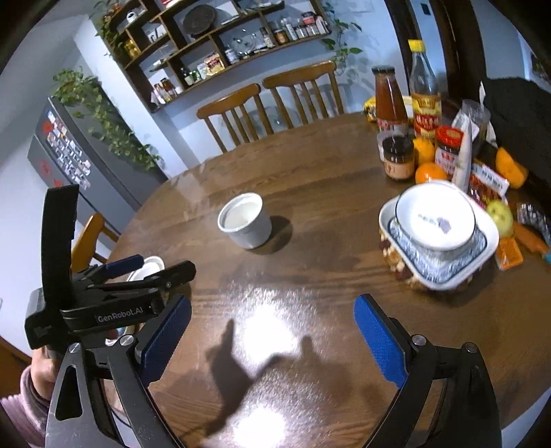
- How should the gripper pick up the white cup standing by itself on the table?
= Grip it gently by its sides and keep it upright.
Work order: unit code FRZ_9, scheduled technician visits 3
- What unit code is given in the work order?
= FRZ_9
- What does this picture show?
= A brown wooden dining table in a kitchen, with a white cup, a white bowl, and a cluster of bottles, jars and fruit on it, seen from above a black two-fingered gripper.
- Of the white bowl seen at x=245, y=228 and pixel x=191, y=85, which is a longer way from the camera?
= pixel x=191, y=85
